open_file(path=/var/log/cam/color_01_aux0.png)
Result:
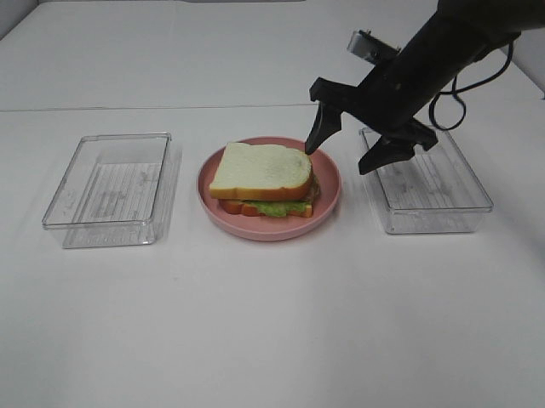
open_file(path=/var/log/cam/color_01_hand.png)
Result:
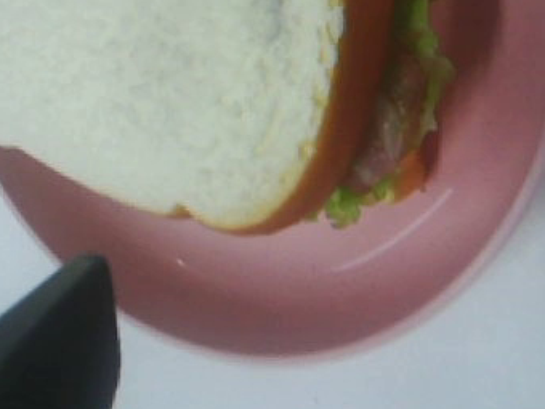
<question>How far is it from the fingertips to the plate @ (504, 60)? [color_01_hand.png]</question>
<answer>9.5 cm</answer>
